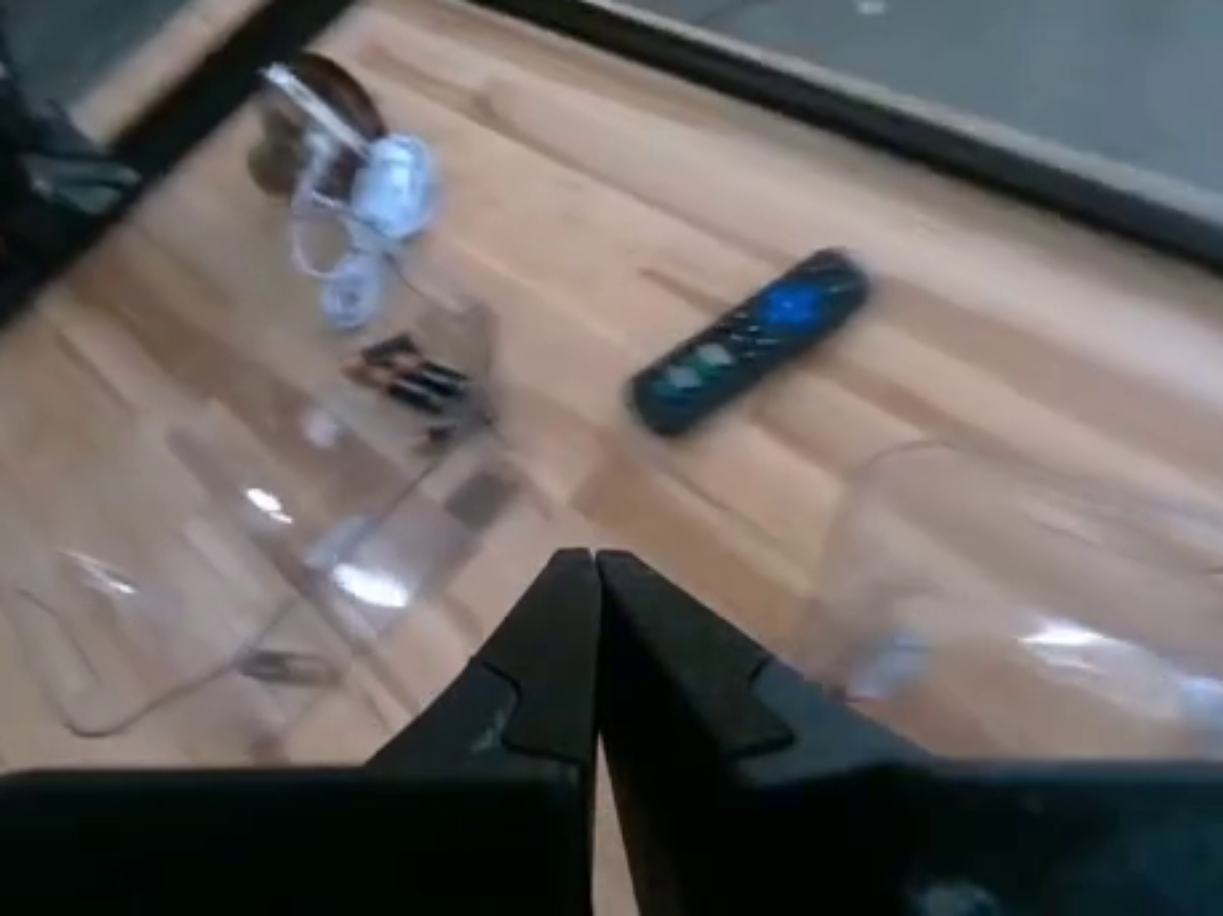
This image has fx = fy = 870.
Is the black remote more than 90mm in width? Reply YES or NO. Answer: NO
